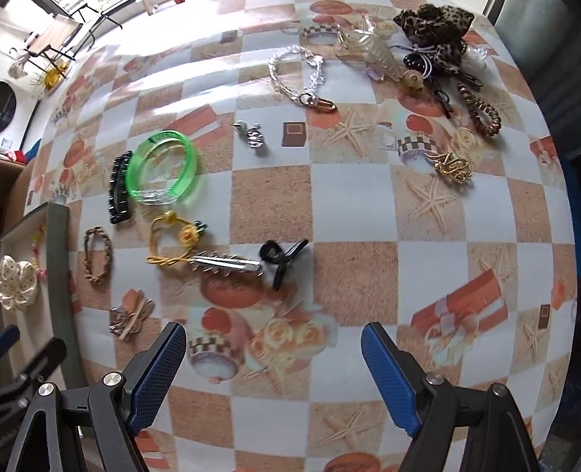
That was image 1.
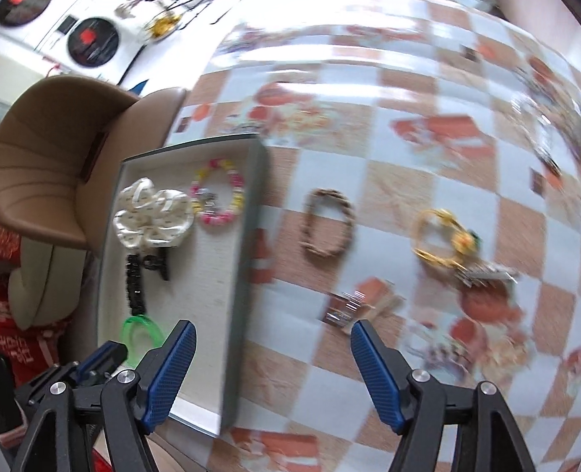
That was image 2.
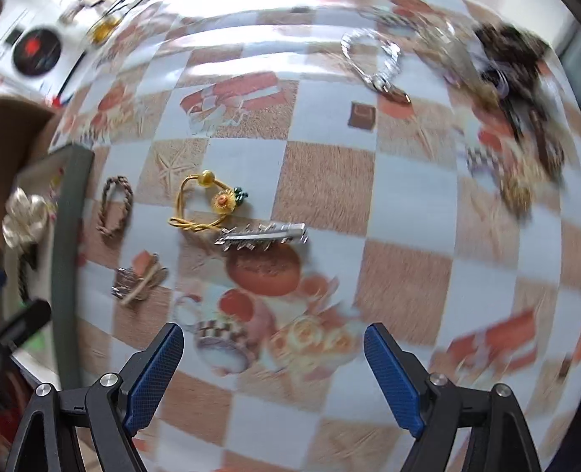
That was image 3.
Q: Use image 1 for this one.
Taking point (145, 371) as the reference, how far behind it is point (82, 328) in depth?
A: It's 13.4 cm farther away.
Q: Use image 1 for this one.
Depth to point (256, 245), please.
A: Estimated at 19.4 cm.
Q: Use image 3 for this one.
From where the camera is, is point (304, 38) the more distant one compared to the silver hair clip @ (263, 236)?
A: Yes
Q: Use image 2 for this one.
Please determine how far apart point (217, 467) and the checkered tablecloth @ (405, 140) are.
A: Looks like 39.1 cm.
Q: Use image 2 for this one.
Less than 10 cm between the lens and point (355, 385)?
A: No
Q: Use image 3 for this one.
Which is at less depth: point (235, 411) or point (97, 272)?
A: Point (235, 411) is nearer the lens.
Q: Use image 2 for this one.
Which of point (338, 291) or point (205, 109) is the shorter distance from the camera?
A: That's point (338, 291).
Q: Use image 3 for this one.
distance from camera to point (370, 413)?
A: It's roughly 14.0 cm from the lens.
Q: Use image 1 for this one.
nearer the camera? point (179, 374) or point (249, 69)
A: It looks like point (179, 374) is nearer.
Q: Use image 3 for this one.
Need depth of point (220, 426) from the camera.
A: 15.3 cm from the camera.
